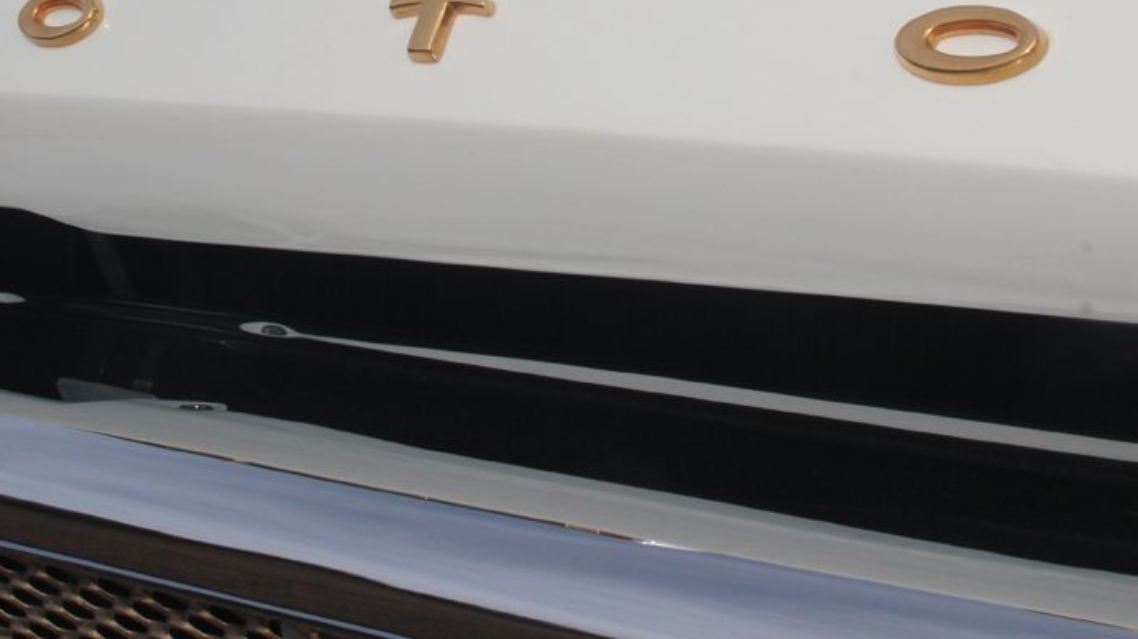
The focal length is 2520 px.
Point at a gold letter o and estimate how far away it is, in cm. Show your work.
Pixel: (969, 23)
Opposite edges: (897, 48), (1046, 43)
Span in pixels = sqrt((1046 - 897)^2 + (48 - 43)^2) = 149 px
Actual span ≈ 5.5 cm
Depth = focal length * actual span / span in pixels = 2520 * 5.5 / 149 = 93.0 cm
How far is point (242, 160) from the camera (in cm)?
105.6
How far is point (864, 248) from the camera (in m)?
0.933
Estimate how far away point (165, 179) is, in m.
1.075
